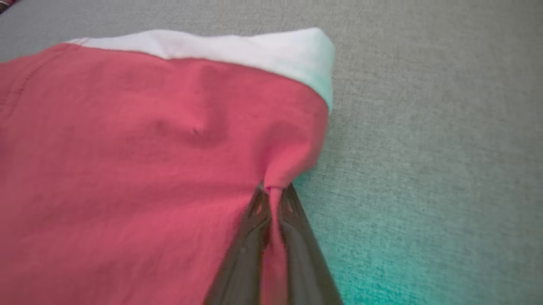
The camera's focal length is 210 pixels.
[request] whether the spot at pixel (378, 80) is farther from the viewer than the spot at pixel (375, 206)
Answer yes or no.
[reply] Yes.
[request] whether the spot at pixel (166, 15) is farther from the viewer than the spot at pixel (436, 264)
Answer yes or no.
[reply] Yes.
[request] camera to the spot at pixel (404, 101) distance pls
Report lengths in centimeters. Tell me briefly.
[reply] The spot at pixel (404, 101) sits about 11.2 cm away.
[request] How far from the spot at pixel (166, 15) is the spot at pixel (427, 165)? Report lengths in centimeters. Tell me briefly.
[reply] roughly 22.3 cm
